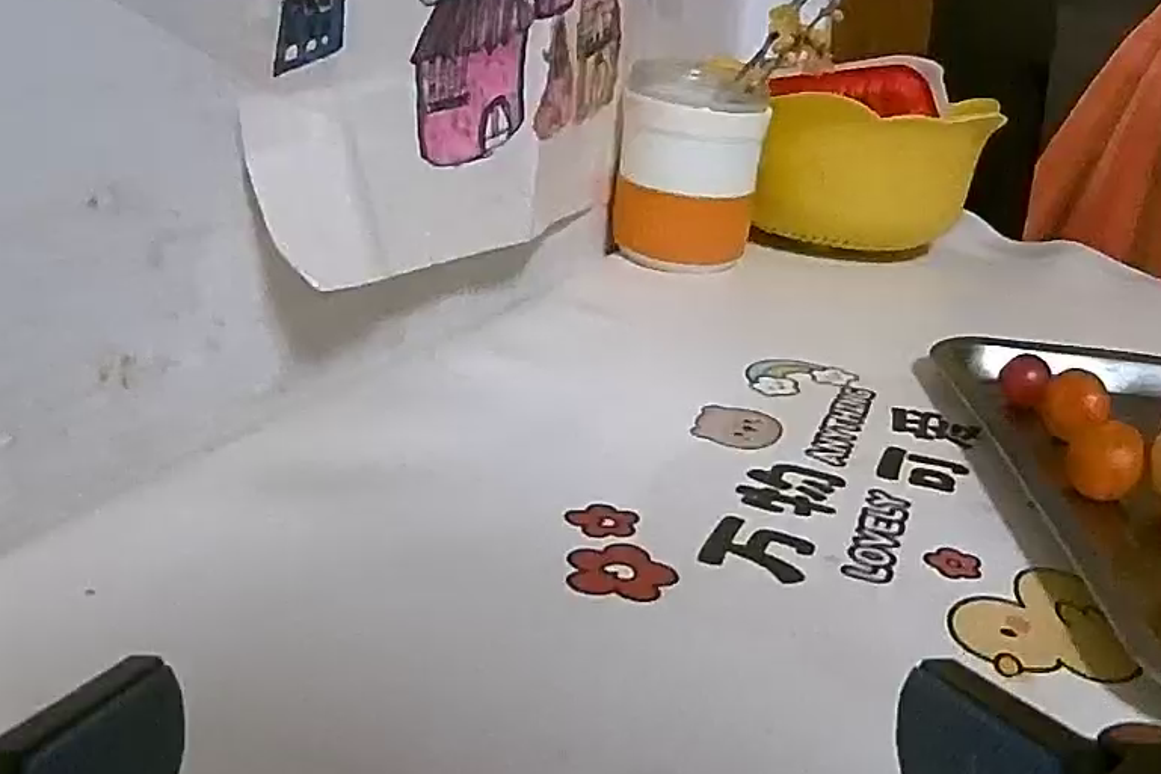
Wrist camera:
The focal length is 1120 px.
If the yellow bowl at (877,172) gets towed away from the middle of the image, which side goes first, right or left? right
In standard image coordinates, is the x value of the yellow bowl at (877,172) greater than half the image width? yes
